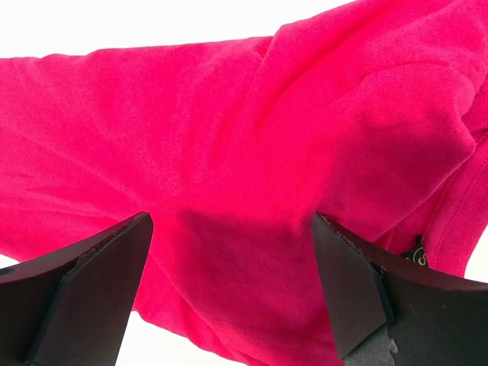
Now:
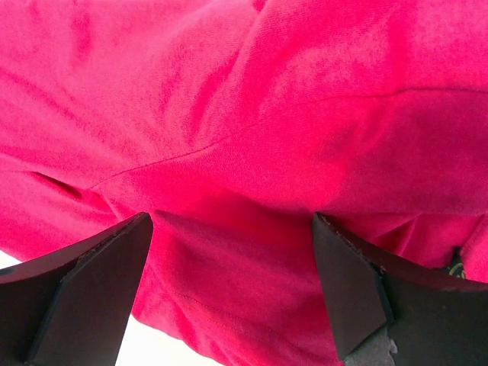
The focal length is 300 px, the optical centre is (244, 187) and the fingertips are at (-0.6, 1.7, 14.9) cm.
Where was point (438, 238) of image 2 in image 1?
[404, 228]
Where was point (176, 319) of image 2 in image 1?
[181, 317]
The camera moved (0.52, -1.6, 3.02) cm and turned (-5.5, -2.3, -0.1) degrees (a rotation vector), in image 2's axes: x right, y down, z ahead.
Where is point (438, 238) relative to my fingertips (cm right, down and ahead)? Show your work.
In image 1: (404, 228)
Lens distortion: small
Without the rotation = (404, 228) rotated by (5.5, 2.3, 0.1) degrees = (418, 200)
Shift in y = 200 - 238 = -38 px
Pixels from centre = 200 - 187 = 13 px
Depth = (focal length * move down - pixels from centre * move ahead) / shift = (300 * (-1.6) - 13 * 3.02) / (-38) = (-480 - 39.26) / (-38) = -519.26 / (-38) = 13.7 cm
Right of the camera = (x - centre x) * depth / focal length = (438 - 244) * 13.7 / 300 = 8.9 cm
Down from the camera = (y - centre y) * depth / focal length = (238 - 187) * 13.7 / 300 = 2.3 cm
Offset = (right, down, depth) - fingertips = (8.9, 2.3, 13.7) - (-0.6, 1.7, 14.9) = (9.5, 0.6, -1.2) cm
If I closed now, would that point be between the fingertips? no
